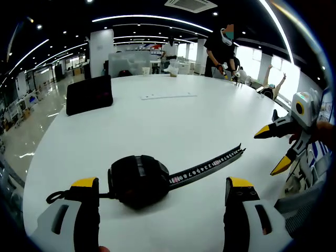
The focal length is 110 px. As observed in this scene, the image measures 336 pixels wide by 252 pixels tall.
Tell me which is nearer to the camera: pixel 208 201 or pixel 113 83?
pixel 208 201

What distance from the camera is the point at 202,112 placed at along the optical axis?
425 mm

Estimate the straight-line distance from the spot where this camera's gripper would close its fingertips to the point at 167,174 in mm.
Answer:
32

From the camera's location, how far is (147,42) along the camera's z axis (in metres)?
5.23

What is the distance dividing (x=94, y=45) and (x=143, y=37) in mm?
3252

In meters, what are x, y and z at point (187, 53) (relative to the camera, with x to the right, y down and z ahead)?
(1.337, -4.411, 5.360)

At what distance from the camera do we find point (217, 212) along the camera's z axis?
14.0 centimetres

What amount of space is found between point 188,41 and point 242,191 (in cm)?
740.1

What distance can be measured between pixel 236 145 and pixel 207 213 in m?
0.22

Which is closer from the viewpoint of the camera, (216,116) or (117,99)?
(216,116)

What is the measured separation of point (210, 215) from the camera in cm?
13.7

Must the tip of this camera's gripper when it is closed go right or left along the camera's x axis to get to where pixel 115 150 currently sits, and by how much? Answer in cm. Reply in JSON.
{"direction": "left", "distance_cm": 12.2}

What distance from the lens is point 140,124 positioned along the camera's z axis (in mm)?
330

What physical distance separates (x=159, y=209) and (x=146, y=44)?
741.9cm

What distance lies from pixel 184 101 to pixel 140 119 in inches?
9.25

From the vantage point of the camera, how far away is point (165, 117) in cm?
37.1

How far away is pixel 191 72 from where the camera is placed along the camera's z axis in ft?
17.94

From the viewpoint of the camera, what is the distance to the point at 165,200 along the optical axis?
163 mm

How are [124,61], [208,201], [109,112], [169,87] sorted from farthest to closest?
[124,61], [169,87], [109,112], [208,201]

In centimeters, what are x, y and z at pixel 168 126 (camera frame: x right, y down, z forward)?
(1.1, -0.4, 33.0)

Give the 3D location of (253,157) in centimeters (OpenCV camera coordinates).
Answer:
(26.3, 8.6, 24.1)

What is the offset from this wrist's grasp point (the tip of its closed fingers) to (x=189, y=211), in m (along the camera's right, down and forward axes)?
(0.038, 0.085, 0.030)

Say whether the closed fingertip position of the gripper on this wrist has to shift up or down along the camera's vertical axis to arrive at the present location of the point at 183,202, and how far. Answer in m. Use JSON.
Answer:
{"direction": "down", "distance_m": 0.072}

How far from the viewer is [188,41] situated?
5.08 metres

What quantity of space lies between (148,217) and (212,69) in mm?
1618

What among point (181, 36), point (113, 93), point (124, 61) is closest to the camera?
point (113, 93)

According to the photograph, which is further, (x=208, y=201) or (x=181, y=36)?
(x=181, y=36)
